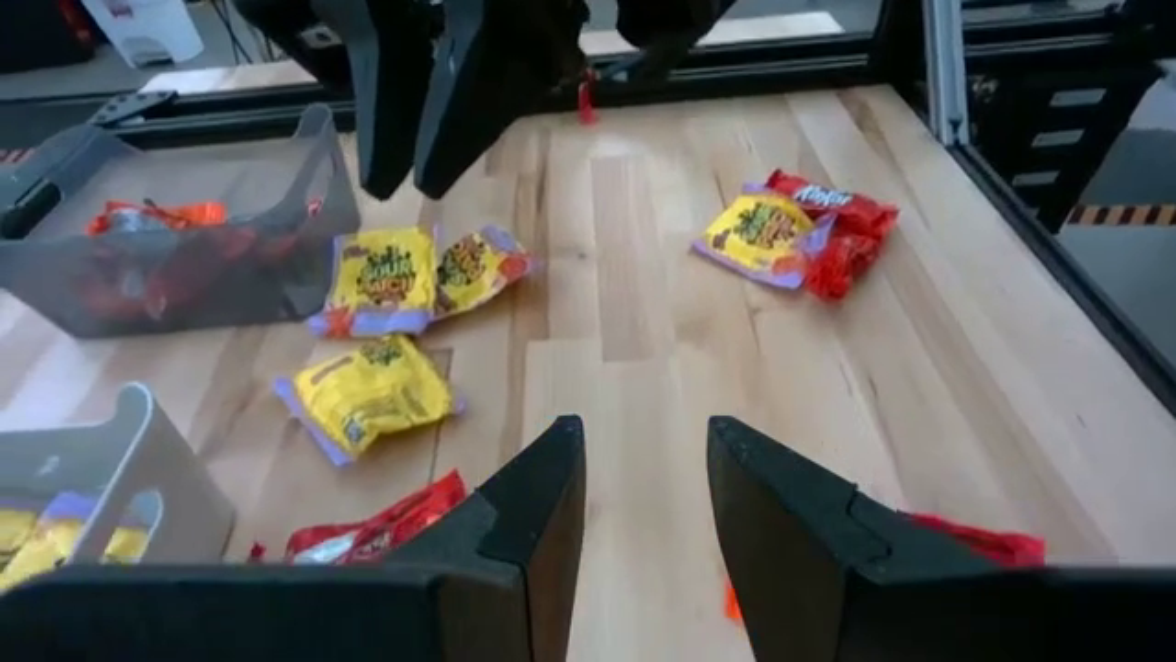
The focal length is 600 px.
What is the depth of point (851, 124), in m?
0.49
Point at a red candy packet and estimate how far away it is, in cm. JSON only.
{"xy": [327, 543], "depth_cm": 25.5}
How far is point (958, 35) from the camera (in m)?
0.46
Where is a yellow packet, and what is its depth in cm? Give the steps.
Position in the image: (373, 394)
Edges: (306, 424), (433, 365)
Span in pixels = √((433 − 306)² + (424 − 365)²) = 140 px
Physical span ≈ 7.1 cm
Depth = focal length × physical span ÷ span in pixels = 600 × 7.1 ÷ 140 = 30.4 cm
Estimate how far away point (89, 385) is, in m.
0.35
